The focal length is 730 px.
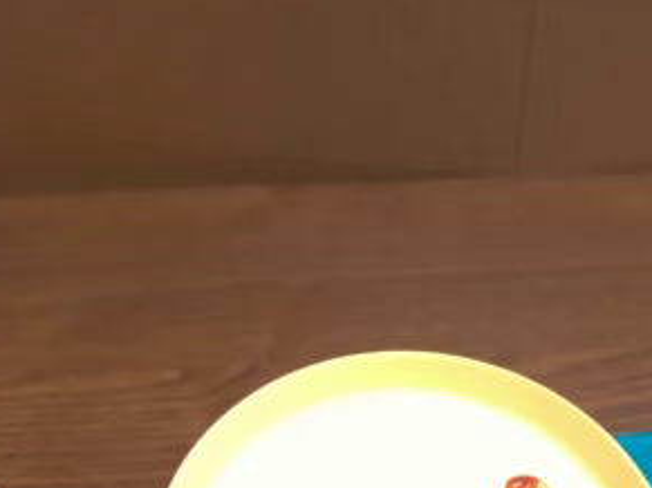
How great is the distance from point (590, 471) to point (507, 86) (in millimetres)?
389

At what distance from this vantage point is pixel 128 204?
617mm

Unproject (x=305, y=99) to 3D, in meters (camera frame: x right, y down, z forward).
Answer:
(-0.015, -0.120, 0.615)

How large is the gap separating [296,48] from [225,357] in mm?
285

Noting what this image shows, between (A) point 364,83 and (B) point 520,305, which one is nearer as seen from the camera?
(B) point 520,305

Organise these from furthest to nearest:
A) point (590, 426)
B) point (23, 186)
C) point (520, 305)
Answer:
point (23, 186)
point (520, 305)
point (590, 426)

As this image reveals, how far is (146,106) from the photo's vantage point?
62.7 centimetres

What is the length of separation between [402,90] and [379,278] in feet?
0.638

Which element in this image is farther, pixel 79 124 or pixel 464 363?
pixel 79 124

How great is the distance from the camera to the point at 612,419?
350 millimetres

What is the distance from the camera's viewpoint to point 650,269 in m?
0.478

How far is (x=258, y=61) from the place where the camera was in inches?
23.64

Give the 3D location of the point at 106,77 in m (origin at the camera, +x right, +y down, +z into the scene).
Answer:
(-0.179, -0.137, 0.617)

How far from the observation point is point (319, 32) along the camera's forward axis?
585 millimetres

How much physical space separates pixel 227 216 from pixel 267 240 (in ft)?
0.185

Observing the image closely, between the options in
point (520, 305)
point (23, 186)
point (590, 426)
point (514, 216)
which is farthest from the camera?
point (23, 186)

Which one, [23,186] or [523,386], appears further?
[23,186]

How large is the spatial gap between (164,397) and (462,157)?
0.357 m

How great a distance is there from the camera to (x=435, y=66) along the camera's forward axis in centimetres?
59.4

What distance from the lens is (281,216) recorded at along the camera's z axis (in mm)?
580

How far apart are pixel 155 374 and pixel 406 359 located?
15.4 cm

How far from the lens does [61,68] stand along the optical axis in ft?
2.020

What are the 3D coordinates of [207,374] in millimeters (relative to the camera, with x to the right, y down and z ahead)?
(-64, 72, 402)
